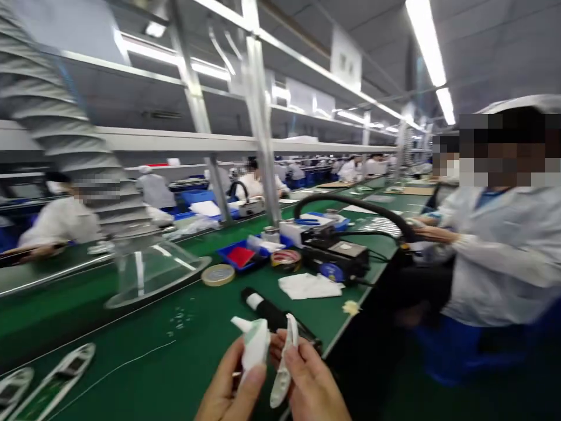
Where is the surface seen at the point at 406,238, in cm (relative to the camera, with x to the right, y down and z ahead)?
(33.5, 9.8, 50.1)

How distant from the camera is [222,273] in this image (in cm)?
49.4

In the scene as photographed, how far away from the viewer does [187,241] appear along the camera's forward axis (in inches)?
33.69

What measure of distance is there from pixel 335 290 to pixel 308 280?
2.71 inches

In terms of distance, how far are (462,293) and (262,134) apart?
0.958 m

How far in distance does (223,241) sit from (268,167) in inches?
19.97

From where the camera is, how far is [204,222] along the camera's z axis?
92.1cm

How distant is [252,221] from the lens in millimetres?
1156

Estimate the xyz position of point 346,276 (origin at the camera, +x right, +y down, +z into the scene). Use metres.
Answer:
(0.156, 0.208, 0.442)

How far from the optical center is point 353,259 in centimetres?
43.9

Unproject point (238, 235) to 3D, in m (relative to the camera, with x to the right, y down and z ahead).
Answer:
(-0.216, 0.169, 0.937)

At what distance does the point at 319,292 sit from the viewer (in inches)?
16.55

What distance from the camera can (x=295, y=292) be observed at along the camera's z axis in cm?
42.4

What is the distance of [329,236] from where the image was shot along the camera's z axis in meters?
0.481

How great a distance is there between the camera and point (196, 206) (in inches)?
43.92
